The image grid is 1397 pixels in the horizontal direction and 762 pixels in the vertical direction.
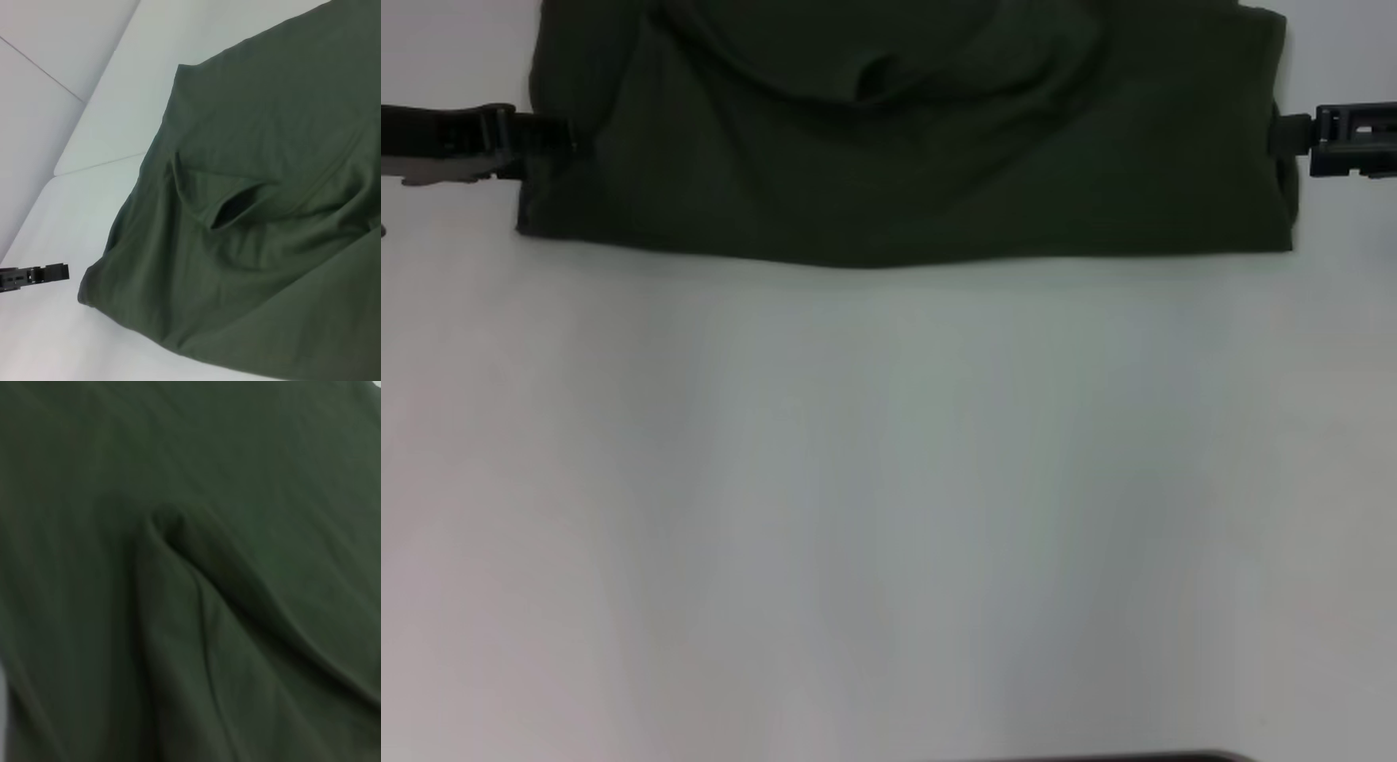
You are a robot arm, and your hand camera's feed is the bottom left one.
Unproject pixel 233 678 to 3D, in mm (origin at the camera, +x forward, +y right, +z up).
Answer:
(314, 19, -46)

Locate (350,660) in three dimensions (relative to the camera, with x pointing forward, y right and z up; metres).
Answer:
(0.366, 0.078, -0.044)

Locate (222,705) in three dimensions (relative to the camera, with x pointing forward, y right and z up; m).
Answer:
(0.300, 0.013, -0.056)

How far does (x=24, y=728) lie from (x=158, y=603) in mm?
96

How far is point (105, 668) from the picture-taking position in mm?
276

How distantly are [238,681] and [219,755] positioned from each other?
3.9 centimetres

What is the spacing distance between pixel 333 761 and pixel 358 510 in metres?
0.19

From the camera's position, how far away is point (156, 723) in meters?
0.28

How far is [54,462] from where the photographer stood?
323mm

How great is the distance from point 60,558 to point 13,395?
9.3 centimetres

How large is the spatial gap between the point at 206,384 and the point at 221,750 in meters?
0.24

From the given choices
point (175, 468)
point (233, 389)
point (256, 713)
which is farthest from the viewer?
point (233, 389)

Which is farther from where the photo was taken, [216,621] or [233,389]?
[233,389]

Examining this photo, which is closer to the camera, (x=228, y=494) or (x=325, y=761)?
(x=325, y=761)

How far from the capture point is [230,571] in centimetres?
32.6

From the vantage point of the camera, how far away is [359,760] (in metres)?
0.33

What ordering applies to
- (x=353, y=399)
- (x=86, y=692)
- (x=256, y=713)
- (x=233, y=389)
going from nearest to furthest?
(x=86, y=692)
(x=256, y=713)
(x=233, y=389)
(x=353, y=399)

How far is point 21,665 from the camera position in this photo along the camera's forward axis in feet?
0.81

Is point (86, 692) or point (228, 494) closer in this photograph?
point (86, 692)

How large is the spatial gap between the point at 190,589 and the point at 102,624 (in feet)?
0.17

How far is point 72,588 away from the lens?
28.7 cm

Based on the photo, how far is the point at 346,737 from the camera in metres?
0.33

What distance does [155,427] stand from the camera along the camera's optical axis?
0.39 m
